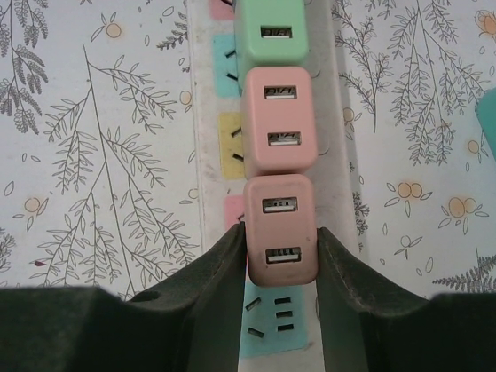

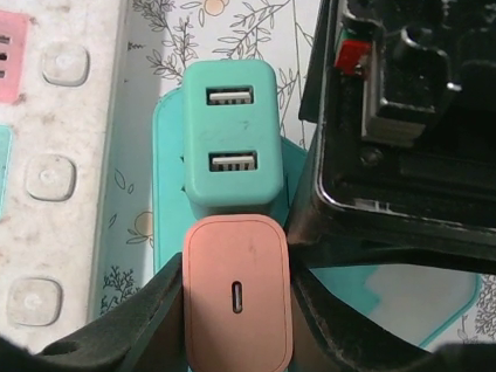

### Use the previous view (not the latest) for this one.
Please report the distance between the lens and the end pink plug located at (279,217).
12.9 cm

